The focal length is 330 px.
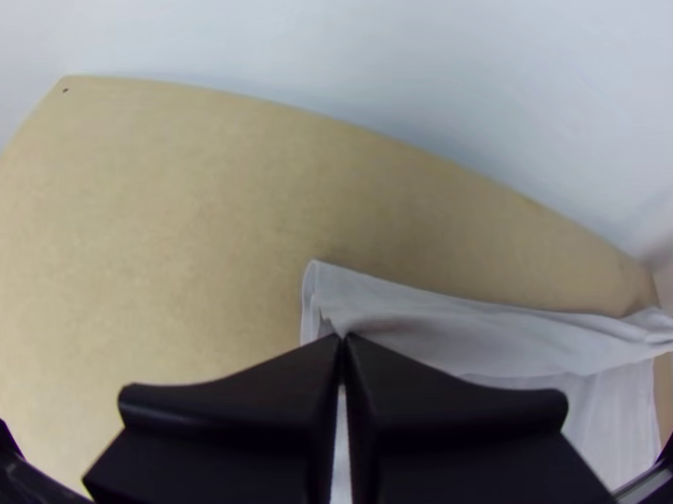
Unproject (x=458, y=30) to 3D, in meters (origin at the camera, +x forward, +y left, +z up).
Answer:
(0.220, -0.106, 0.196)

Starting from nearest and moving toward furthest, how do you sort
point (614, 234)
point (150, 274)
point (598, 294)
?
1. point (150, 274)
2. point (598, 294)
3. point (614, 234)

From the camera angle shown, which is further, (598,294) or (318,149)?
(598,294)

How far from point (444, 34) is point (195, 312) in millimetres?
294

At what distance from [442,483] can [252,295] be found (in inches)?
7.06

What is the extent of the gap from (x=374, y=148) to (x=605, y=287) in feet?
1.402

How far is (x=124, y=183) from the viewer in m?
0.197

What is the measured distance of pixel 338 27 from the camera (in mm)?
227

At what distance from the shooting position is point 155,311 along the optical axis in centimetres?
17.1

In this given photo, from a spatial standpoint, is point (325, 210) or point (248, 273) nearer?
point (248, 273)

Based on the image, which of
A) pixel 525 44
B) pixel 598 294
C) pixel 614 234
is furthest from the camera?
pixel 614 234

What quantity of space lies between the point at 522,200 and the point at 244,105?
0.352m

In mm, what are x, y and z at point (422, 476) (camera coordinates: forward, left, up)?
(34, -11, -30)

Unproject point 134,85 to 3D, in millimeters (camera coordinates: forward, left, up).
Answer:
(239, 199, 164)

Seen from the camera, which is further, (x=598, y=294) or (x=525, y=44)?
(x=598, y=294)

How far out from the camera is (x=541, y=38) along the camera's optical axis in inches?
8.14

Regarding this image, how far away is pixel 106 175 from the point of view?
194mm

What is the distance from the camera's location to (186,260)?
0.192 metres

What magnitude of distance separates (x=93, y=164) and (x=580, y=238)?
615 millimetres

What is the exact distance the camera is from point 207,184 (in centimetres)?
22.1

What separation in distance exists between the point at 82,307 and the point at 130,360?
4.7 cm

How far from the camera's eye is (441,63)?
0.831 ft

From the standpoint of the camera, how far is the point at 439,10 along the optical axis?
0.673 ft
